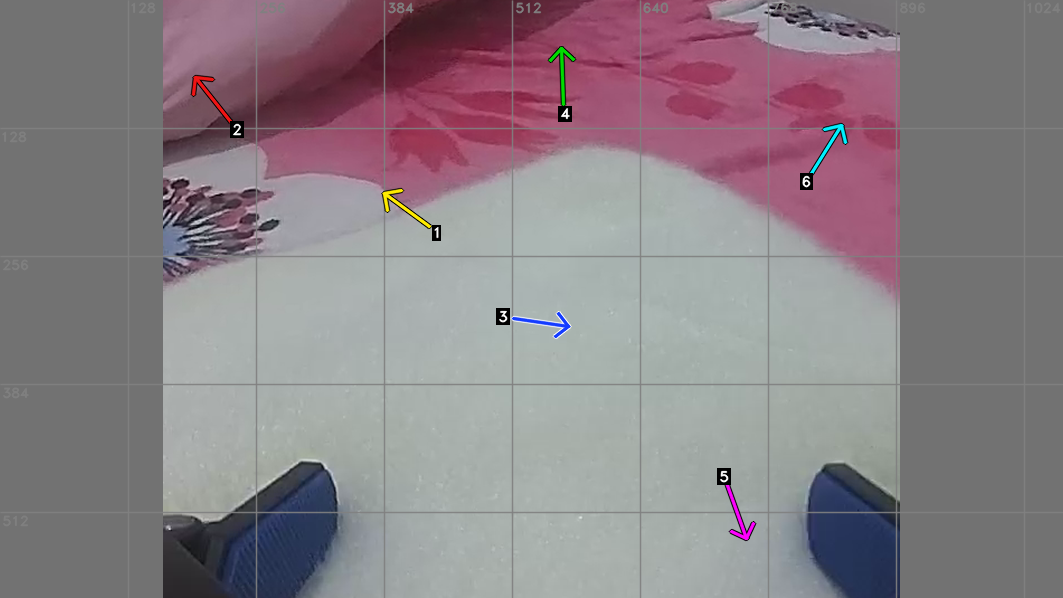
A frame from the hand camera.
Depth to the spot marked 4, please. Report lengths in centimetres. 60.8
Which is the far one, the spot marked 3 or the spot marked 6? spot marked 6
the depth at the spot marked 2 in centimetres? 45.2
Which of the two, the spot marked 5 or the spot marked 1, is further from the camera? spot marked 1
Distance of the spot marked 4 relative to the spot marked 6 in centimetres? 23.4
